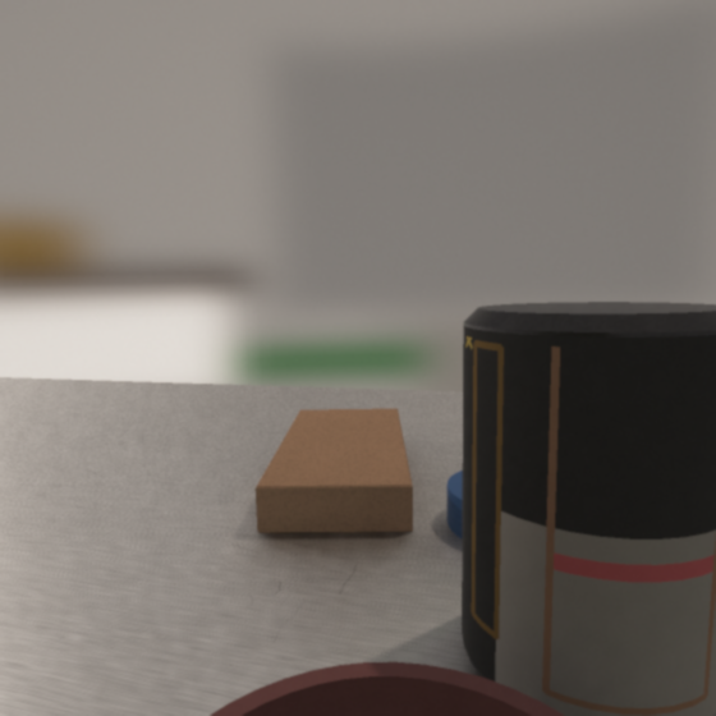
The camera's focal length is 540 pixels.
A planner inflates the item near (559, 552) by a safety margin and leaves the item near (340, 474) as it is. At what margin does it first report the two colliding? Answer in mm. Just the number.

60

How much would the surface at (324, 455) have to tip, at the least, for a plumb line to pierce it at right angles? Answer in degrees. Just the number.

0

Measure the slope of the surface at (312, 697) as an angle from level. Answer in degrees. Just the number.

87

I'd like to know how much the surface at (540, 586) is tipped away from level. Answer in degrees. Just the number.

90

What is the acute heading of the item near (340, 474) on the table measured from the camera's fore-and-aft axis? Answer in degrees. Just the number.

2

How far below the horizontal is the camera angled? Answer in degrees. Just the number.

8

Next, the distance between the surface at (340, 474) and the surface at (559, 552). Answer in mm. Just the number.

148

